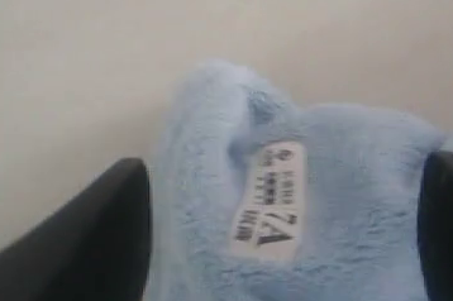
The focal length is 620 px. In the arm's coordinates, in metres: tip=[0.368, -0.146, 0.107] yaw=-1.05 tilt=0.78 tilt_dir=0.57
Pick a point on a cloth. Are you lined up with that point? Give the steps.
Cloth: at (351, 295)
Going straight down, the gripper lands at: (301, 265)
Gap right in the picture ≈ 0.014 m
Gap up in the picture ≈ -0.008 m
Picture right, in the arm's axes = (cos(yaw), sin(yaw)) = (cos(-1.05), sin(-1.05)) = (0.498, -0.867)
Picture up, in the arm's axes = (-sin(yaw), cos(yaw)) = (0.867, 0.498)
Move = gap right * picture right + gap up * picture up = 0.014 * (0.498, -0.867) + (-0.008) * (0.867, 0.498) = (0.000, -0.016) m
New position = tip + move = (0.368, -0.146) + (0.000, -0.016) = (0.368, -0.162) m
Distance to move = sqrt(0.000^2 + (-0.016)^2) = 0.016 m
Lined up (within 0.02 m)? 0.016 < 0.02, so yes
